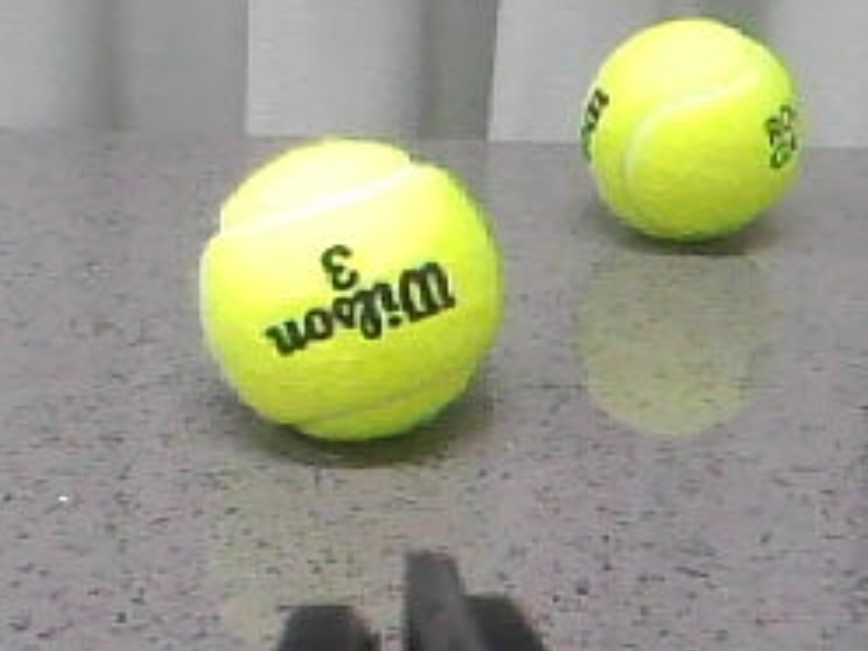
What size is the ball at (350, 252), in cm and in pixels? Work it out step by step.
Physical span ≈ 6.6 cm
Edges: (350, 141), (350, 439)
Span in the image = 439 - 141 = 298 px
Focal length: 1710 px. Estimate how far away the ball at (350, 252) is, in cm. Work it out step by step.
Depth = focal length × physical span / span in the image = 1710 × 6.6 / 298 = 37.9 cm
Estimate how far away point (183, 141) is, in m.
0.663
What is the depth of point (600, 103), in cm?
53.2
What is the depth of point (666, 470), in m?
0.383
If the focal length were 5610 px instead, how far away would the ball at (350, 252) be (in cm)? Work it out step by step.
Depth = focal length × physical span / span in the image = 5610 × 6.6 / 298 = 124.2 cm
